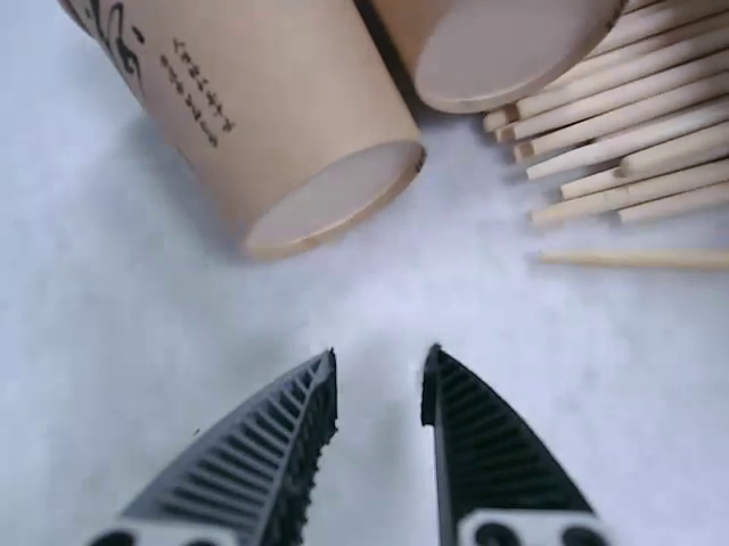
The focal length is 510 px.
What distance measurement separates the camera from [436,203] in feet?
0.497

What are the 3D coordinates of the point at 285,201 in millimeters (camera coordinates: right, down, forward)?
(-18, -17, 117)

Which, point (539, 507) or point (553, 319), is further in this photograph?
point (553, 319)

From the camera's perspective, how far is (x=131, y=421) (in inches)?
6.18

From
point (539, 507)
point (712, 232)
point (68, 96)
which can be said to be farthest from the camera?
point (68, 96)

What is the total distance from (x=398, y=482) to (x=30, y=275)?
14.0 centimetres

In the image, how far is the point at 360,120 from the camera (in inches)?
4.37

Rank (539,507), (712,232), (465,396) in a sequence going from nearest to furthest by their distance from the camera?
(539,507) < (465,396) < (712,232)

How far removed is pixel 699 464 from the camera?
123 millimetres

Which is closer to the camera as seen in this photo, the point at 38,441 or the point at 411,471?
the point at 411,471

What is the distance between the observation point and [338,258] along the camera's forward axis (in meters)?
0.154

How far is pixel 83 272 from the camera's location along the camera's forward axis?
0.565 ft

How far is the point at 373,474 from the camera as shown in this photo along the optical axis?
0.456 feet

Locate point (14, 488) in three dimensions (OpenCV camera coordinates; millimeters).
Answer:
(-110, 67, 161)

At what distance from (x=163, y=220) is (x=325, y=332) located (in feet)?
0.223

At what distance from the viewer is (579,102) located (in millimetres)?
140

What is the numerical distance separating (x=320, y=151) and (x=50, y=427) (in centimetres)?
12.8

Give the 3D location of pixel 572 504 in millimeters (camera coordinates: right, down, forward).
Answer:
(33, 36, 81)

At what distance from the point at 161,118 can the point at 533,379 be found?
0.113 meters

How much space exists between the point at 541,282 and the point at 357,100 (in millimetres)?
70

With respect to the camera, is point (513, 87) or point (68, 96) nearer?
point (513, 87)

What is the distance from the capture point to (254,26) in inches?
4.12

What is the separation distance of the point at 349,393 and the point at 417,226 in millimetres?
52
